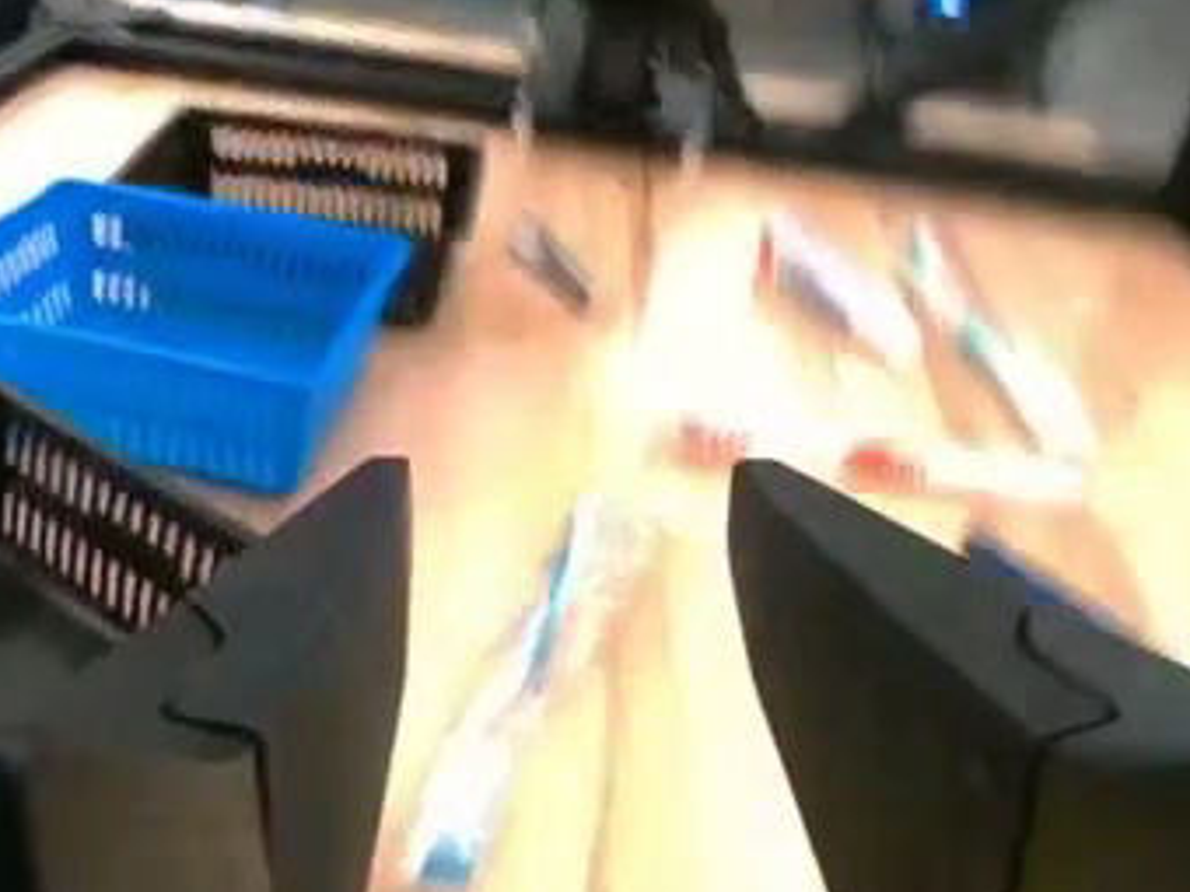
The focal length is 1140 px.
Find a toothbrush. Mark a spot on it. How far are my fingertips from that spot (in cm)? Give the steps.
Where the fingertips would meet: at (580, 520), depth ≈ 11.0 cm
Toothbrush: at (803, 264), depth ≈ 56.1 cm
Ahead = object depth − fingertip depth = 56.1 − 11.0 = 45.1 cm
Right of the fingertips ≈ 15.2 cm
Down from the fingertips ≈ -4.8 cm
Straight-line distance = √(ahead² + right² + down²) = √(45.1² + 15.2² + (-4.8)²) = 47.8 cm
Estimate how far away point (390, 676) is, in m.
0.093
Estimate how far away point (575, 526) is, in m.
0.390
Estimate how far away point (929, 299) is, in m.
0.573
